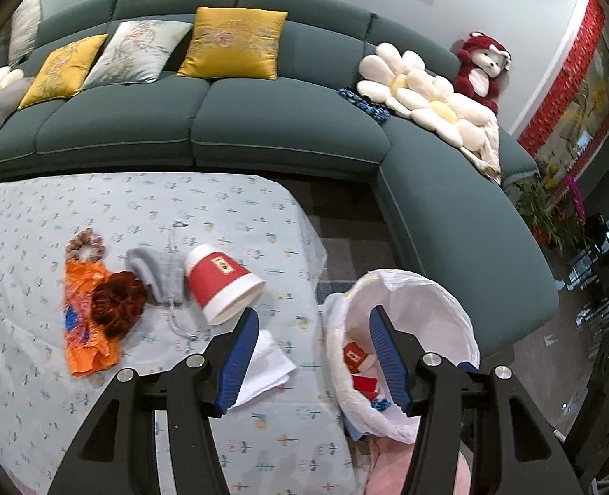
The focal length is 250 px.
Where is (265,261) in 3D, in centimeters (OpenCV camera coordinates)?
(-5.5, 1.9, 35.5)

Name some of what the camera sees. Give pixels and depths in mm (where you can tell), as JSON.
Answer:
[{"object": "flowered tablecloth", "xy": [106, 208], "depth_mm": 328}, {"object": "dark red scrunchie", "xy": [118, 299], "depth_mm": 240}, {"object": "white-lined trash bin", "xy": [431, 290], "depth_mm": 375}, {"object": "grey pouch", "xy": [155, 274], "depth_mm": 279}, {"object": "orange wrapper", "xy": [81, 336]}, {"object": "tipped red paper cup", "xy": [221, 282], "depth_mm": 276}]

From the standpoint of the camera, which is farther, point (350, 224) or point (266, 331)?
point (350, 224)

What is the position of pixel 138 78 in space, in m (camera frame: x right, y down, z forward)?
(-0.665, -0.659, 0.670)

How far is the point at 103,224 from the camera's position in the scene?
0.31 m

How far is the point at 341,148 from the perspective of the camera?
32.46 inches

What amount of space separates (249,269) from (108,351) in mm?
219

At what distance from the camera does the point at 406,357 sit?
0.08m

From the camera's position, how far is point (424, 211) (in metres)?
0.67

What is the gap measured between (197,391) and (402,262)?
0.81 metres

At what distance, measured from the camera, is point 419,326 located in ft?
1.39

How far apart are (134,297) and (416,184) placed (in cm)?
78.2

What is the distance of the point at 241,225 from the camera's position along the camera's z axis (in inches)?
15.07

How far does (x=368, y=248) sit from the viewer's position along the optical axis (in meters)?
1.05

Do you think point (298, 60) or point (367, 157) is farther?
point (298, 60)

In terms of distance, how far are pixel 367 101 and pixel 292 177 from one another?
53.3 centimetres

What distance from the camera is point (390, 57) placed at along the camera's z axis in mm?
998

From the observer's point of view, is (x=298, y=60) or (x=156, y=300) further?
(x=298, y=60)
